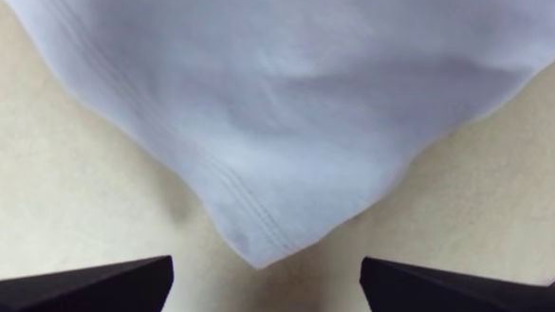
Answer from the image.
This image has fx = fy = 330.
Between the point at 193,64 and the t-shirt located at 261,225, what's closest to the camera? Tell me briefly.
It's the point at 193,64.
Between the point at 489,247 and the point at 379,82, what's closest to the camera? Tell me briefly.
It's the point at 379,82.
Between the point at 22,29 and the point at 429,195, what's closest to the camera? Tell me briefly.
It's the point at 22,29.
What depth would a depth sensor at the camera report for the point at 5,159? I need it in centimetres. Tell me briefly.
I'd say 10.1 cm.
Give the depth of the point at 523,125 relative to the camera. I need it in centimetres. Tell me briefly.
Looks like 11.1 cm.
Estimate the true distance between the t-shirt located at 261,225 and the point at 22,29. I need it in centimetres. Tell me briefly.
11.6 cm
Distance between the point at 193,64 and the point at 379,82 please
I need it in centimetres. Tell me briefly.
roughly 5.9 cm
